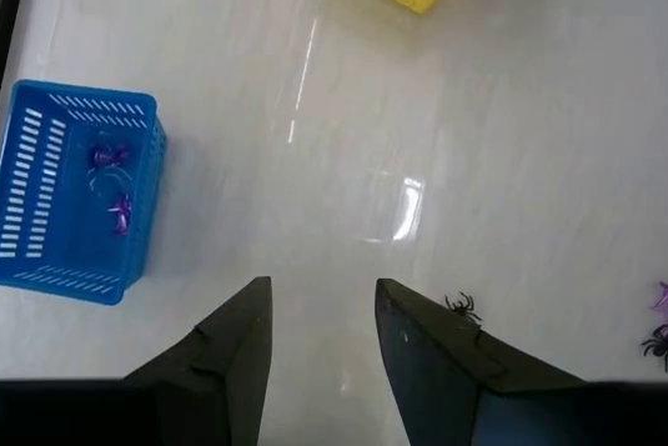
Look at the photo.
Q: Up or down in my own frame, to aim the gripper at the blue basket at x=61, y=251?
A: In the tool frame, the vertical direction toward the blue basket at x=61, y=251 is down.
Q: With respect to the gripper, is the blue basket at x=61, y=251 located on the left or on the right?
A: I'd say left.
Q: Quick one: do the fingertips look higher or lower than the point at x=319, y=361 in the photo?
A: The fingertips are higher in the photo.
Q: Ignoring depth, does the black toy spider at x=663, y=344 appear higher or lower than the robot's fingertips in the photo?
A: In the photo, the black toy spider at x=663, y=344 appears lower than the robot's fingertips.
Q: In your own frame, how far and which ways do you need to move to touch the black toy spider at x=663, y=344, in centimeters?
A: 27.0 cm to the right, 13.1 cm down and 15.6 cm forward, relative to the hand.
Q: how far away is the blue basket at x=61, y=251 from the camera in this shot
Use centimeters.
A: Around 34.3 cm.
